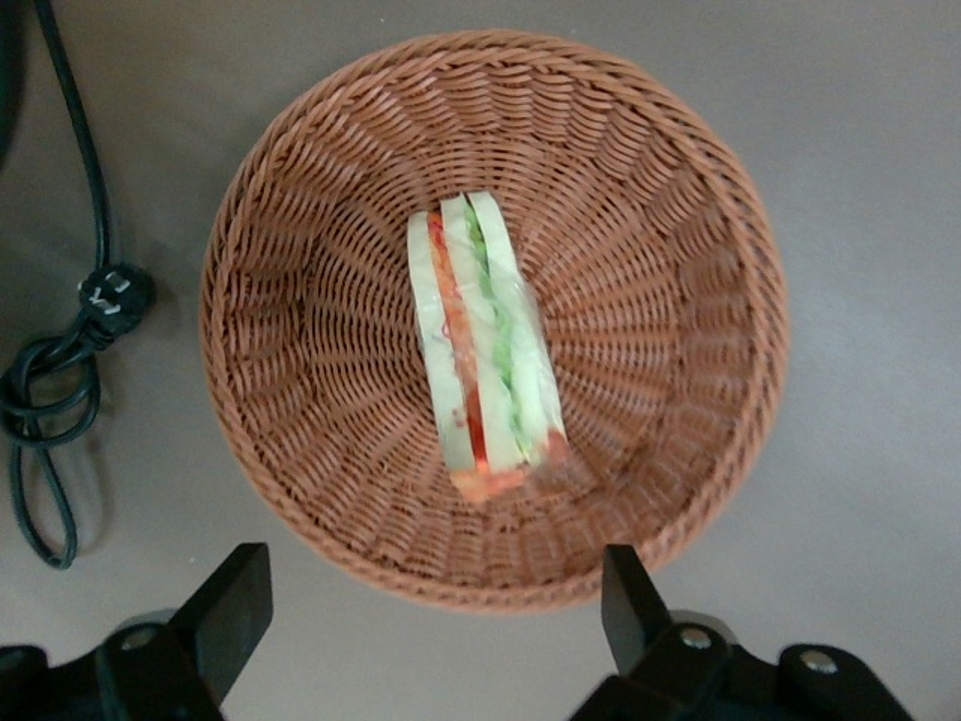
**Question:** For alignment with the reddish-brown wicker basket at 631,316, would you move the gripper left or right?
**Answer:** right

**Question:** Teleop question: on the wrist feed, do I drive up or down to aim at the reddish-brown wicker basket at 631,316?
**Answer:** up

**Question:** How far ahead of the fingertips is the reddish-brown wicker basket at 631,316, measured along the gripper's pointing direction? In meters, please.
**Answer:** 0.164 meters

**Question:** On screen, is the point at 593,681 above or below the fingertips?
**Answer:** below

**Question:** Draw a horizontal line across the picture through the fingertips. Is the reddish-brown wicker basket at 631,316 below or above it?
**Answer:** above

